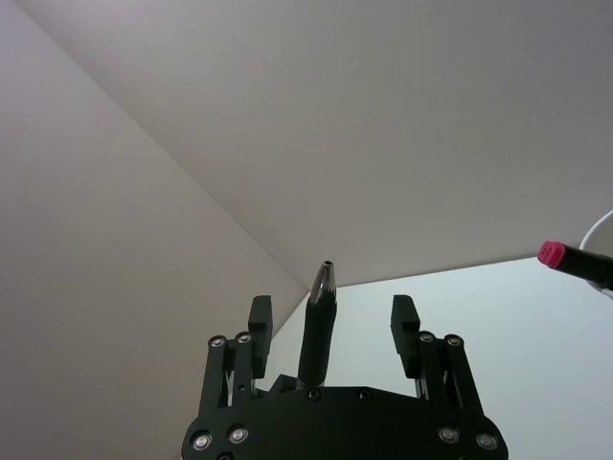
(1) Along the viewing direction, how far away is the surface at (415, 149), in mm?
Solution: about 426 millimetres
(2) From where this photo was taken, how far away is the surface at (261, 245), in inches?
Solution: about 35.0 inches
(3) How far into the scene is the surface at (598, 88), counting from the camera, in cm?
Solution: about 28.2 centimetres
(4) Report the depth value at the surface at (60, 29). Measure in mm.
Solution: about 713 millimetres
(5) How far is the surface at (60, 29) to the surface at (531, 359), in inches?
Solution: about 36.2 inches
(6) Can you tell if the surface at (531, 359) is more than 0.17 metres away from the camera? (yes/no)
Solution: yes
